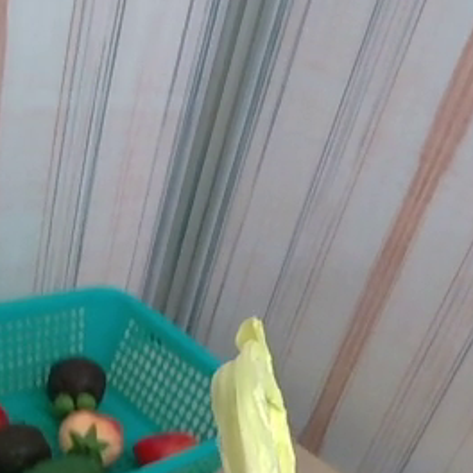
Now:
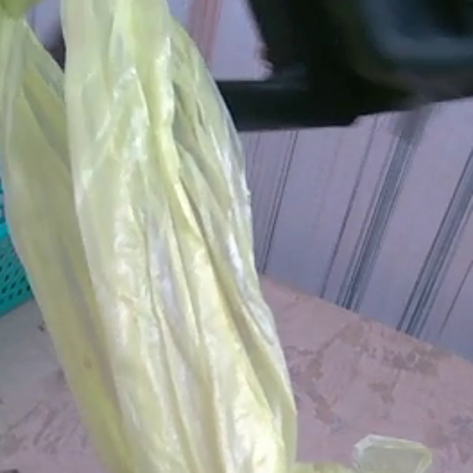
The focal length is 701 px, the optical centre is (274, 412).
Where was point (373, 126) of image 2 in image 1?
out of view
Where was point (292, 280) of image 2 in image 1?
out of view
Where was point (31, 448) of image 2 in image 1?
out of view
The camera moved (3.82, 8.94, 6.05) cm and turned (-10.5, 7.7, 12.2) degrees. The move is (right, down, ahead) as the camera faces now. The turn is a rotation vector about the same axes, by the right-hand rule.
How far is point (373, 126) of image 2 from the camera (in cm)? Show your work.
Same point in image 1: out of view, so can't triangulate
Depth ≈ 67.4 cm
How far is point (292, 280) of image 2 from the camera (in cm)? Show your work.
Same point in image 1: out of view, so can't triangulate
Depth ≈ 79.8 cm
